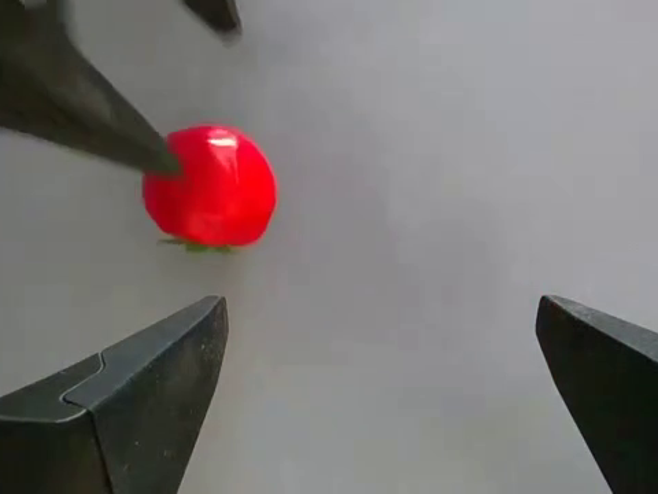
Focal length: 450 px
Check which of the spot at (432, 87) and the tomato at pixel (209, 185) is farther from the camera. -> the spot at (432, 87)
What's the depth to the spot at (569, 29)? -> 0.304 m
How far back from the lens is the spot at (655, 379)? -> 0.068 m
